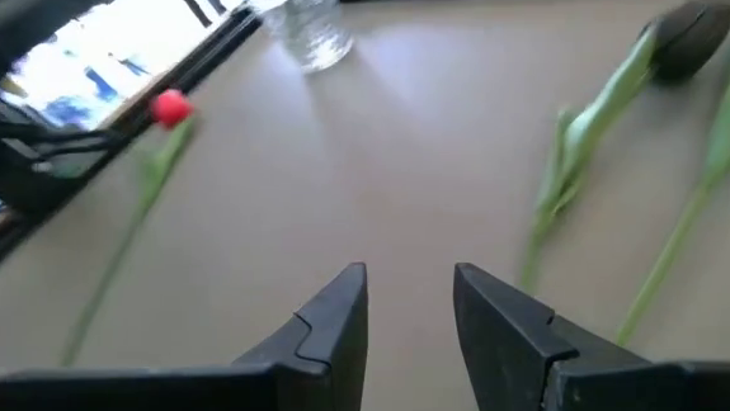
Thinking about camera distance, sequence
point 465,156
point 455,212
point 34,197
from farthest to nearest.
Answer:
point 34,197, point 465,156, point 455,212

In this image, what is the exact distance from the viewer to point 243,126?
395 millimetres

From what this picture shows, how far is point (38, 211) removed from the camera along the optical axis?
1.421 feet

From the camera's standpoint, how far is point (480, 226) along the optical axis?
0.687 ft

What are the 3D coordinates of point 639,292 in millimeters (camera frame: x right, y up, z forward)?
(108, -34, 157)

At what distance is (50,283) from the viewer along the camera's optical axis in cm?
35.9

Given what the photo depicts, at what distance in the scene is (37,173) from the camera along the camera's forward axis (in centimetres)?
42.7

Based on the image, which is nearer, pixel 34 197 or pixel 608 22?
pixel 608 22

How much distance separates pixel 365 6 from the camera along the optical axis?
45.4 centimetres

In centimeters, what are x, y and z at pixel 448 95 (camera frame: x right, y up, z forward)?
(5.9, 7.7, 28.9)

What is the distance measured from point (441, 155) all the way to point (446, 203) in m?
0.040

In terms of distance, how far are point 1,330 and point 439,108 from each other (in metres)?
0.392

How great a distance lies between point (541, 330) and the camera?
0.068m

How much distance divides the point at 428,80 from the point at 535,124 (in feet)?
0.338

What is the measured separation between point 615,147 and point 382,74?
7.84 inches

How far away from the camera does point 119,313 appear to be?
0.292m

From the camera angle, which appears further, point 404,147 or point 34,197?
point 34,197

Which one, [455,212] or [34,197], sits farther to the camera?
[34,197]

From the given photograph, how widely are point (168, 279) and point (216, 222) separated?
0.052m

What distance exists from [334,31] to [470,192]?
0.782 ft

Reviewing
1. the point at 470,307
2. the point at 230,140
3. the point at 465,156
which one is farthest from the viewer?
the point at 230,140

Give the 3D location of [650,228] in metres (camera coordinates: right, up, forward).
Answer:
(0.122, -0.010, 0.170)

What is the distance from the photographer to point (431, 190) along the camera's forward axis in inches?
9.46
